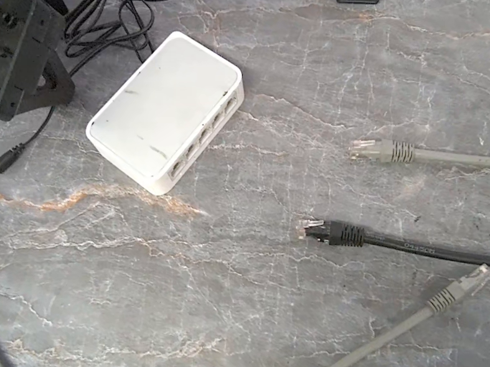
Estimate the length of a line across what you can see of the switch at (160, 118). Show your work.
Physical span ≈ 10.7 cm
Endpoints: (119, 169), (215, 52)
Span in the image = √((215 − 119)² + (169 − 52)²) = 151 px
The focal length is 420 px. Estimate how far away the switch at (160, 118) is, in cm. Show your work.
Depth = focal length × physical span ÷ span in the image = 420 × 10.7 ÷ 151 = 29.8 cm
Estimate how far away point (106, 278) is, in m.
0.280
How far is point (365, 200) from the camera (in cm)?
28.8
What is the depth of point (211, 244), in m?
0.284
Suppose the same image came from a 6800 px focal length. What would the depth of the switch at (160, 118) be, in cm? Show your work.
Depth = focal length × physical span ÷ span in the image = 6800 × 10.7 ÷ 151 = 481.9 cm
